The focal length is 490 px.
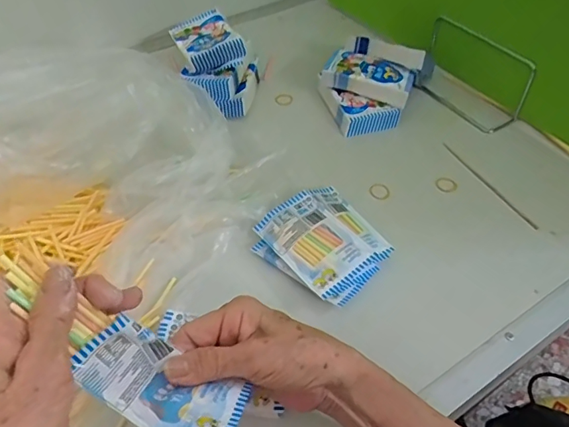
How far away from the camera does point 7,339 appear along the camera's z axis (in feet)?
0.805

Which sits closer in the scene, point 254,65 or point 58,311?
point 58,311

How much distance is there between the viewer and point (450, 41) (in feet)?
2.113

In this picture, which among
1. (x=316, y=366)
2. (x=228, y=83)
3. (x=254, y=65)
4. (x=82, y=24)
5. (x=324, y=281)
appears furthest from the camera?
(x=82, y=24)

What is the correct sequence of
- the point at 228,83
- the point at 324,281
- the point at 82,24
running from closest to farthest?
the point at 324,281 → the point at 228,83 → the point at 82,24

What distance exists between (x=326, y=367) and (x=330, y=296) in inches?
4.34

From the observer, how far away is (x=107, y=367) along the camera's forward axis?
0.933 ft

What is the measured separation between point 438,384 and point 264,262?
0.588ft

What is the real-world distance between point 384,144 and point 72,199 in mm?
336

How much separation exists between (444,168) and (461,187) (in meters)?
0.029

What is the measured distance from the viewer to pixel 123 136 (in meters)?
0.458

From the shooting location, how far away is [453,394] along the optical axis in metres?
0.379

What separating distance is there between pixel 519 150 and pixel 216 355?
437 millimetres

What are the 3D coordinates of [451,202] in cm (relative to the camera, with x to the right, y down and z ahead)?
(17.6, -1.2, 51.4)

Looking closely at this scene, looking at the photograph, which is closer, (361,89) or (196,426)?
(196,426)

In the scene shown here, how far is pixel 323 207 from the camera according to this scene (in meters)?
0.473

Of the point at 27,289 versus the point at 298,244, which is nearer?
the point at 27,289

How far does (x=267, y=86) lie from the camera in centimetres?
64.0

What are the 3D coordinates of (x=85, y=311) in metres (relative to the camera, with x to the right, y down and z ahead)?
(-0.117, 0.058, 0.287)

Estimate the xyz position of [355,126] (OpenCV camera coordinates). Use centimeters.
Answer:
(8.3, -10.2, 56.9)

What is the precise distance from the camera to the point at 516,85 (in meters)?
0.602

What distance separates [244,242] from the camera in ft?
1.549

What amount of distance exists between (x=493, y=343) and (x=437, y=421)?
113 millimetres
